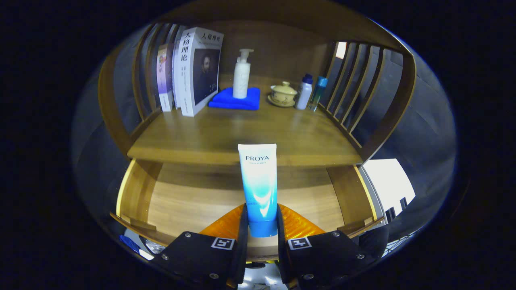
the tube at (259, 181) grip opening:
3 cm
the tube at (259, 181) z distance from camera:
12 cm
